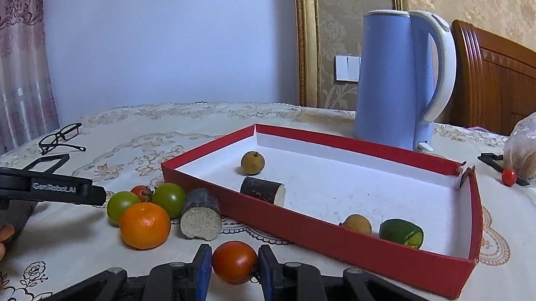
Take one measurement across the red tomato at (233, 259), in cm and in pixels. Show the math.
Real size ≈ 2.2 cm
Opposite edges: (225, 282), (241, 241)
Size in the image = √((241 - 225)² + (282 - 241)²) = 44 px
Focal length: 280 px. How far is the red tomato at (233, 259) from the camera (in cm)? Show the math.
Depth = focal length · real size / size in the image = 280 · 2.2 / 44 = 14.0 cm
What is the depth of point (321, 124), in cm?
55.4
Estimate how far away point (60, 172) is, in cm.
41.8
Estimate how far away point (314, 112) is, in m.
0.649
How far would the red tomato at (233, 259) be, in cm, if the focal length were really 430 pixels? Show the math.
Depth = focal length · real size / size in the image = 430 · 2.2 / 44 = 21.5 cm
